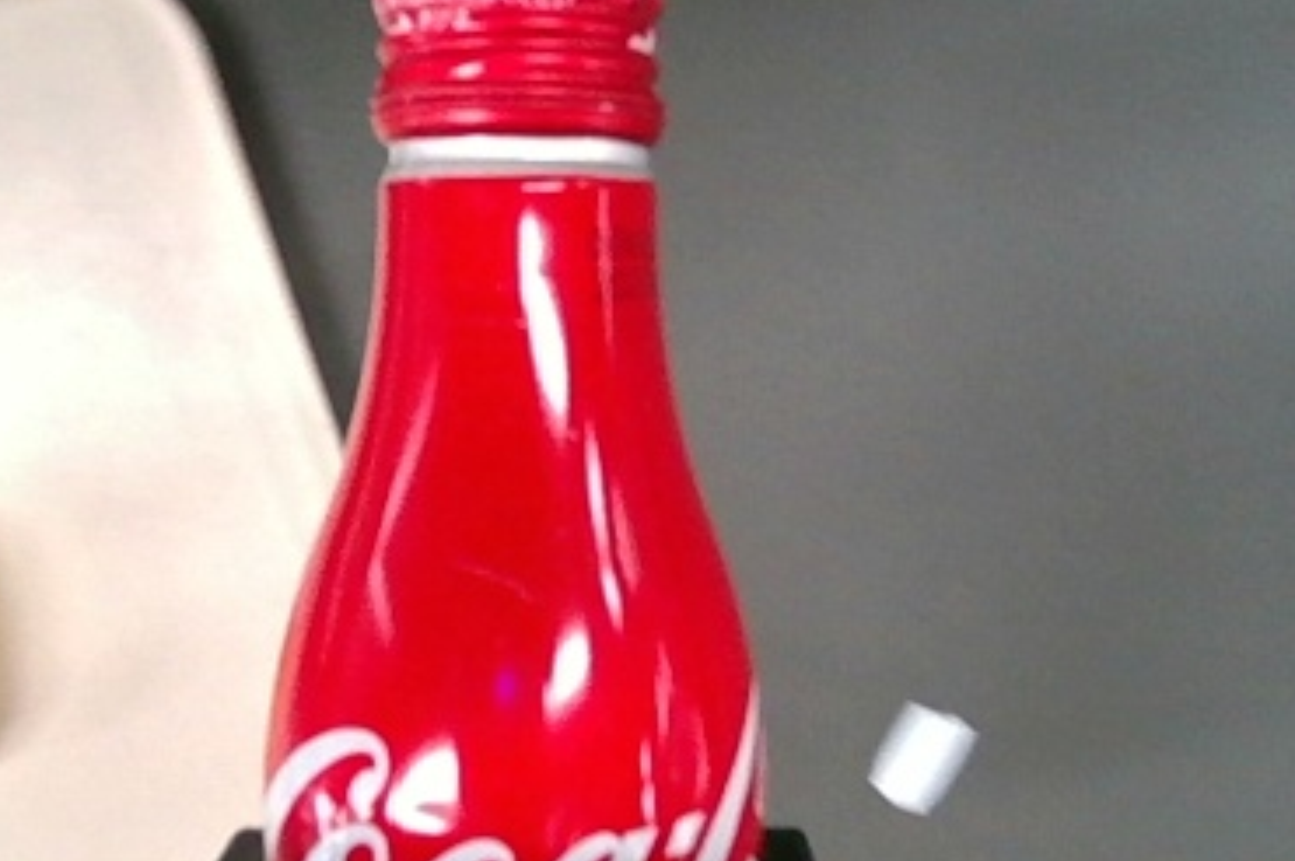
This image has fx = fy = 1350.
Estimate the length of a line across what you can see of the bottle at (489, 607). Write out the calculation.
True size ≈ 4.3 cm
Edges: (295, 607), (736, 607)
Size in the image = 736 − 295 = 441 px
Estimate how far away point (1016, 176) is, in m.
0.343
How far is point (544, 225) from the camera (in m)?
0.123
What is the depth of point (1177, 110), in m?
0.339
